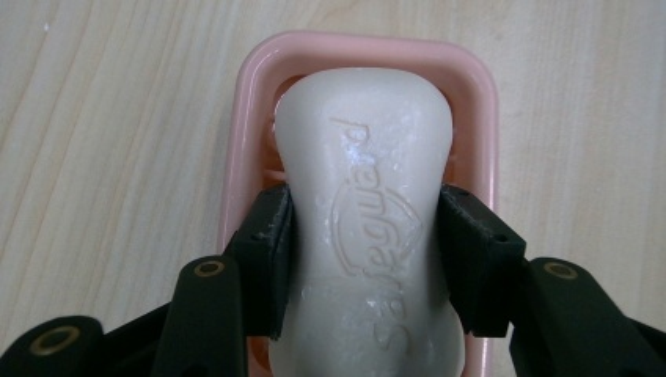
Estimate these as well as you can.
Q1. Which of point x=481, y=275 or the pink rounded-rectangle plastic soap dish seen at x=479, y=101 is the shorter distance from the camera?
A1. point x=481, y=275

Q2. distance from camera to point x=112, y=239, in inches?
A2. 5.2 inches

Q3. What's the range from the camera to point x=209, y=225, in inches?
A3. 5.3 inches

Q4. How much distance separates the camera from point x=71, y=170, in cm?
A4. 13.5 centimeters

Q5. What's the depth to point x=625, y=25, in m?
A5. 0.148 meters

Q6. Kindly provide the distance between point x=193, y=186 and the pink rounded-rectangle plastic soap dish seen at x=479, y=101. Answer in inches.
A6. 4.3 inches

